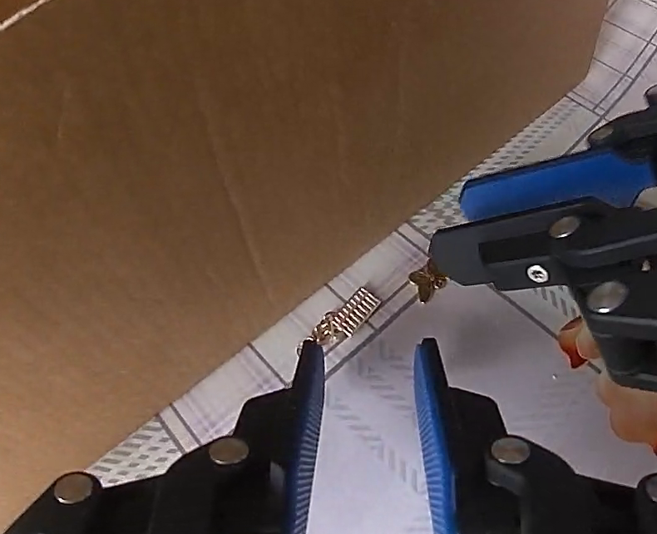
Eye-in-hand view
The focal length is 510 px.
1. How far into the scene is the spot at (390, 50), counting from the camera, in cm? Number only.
10.0
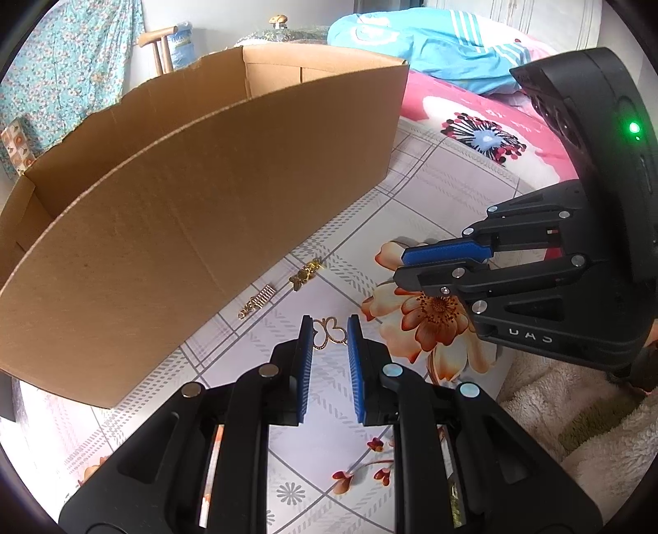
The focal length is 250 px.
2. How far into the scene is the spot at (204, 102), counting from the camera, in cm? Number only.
22.9
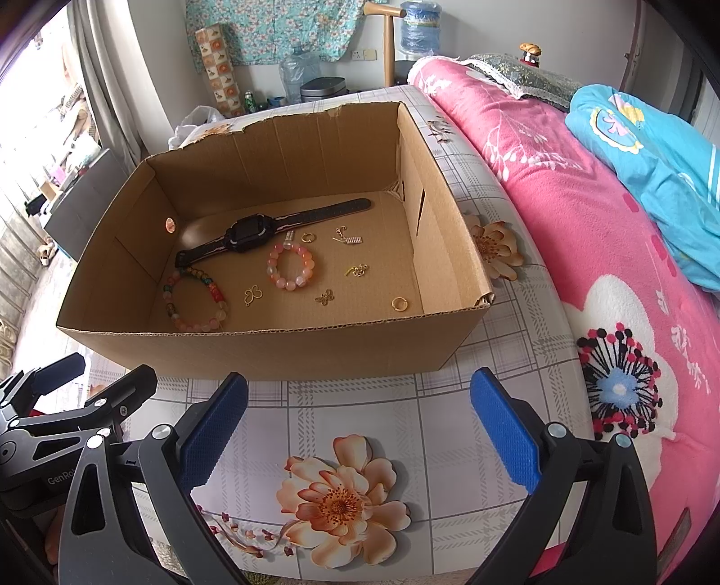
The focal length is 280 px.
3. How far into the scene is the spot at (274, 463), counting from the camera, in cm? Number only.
17.8
